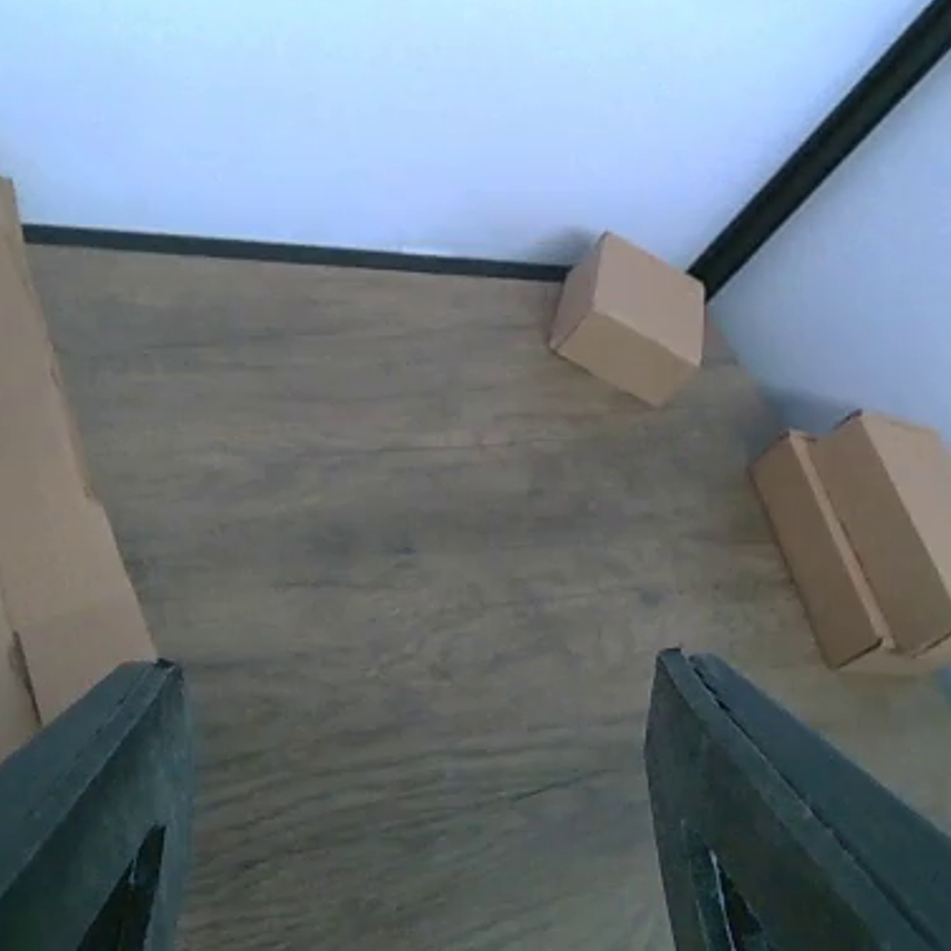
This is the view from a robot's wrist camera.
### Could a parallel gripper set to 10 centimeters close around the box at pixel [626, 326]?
No.

